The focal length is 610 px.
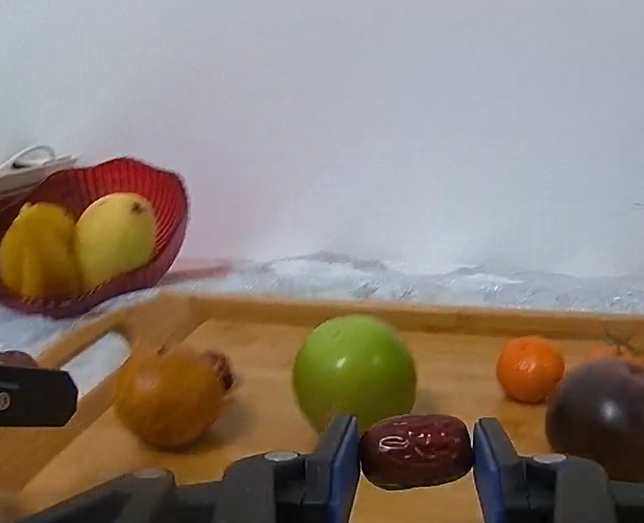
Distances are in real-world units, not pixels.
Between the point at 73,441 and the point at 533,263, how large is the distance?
54.0cm

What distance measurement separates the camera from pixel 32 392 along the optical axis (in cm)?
16.3

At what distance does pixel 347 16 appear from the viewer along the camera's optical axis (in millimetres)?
652

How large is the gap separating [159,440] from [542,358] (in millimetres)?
193

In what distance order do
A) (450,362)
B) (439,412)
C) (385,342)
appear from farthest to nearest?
(450,362) → (439,412) → (385,342)

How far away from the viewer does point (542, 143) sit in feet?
2.070

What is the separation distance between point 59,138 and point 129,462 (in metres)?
0.649

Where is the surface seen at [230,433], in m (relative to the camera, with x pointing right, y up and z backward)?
(-0.047, -0.084, -0.293)

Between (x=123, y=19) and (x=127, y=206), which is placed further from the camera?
(x=123, y=19)

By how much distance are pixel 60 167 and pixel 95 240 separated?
28.4 cm

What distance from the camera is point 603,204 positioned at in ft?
2.063

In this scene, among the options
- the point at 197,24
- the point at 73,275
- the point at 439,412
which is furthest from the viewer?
the point at 197,24

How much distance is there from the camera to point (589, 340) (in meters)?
0.369

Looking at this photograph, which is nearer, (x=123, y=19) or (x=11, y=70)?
(x=123, y=19)

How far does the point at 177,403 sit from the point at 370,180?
1.557ft

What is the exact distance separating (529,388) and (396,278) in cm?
31.8

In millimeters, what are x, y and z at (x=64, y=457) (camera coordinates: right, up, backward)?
(-131, -94, -272)

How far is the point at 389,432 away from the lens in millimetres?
134

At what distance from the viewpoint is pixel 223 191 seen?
74.7 cm

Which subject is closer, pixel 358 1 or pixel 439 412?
pixel 439 412

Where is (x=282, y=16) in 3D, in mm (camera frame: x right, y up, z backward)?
(-53, 283, -671)

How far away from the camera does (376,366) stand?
0.859 ft

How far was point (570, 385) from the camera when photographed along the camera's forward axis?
0.779 ft
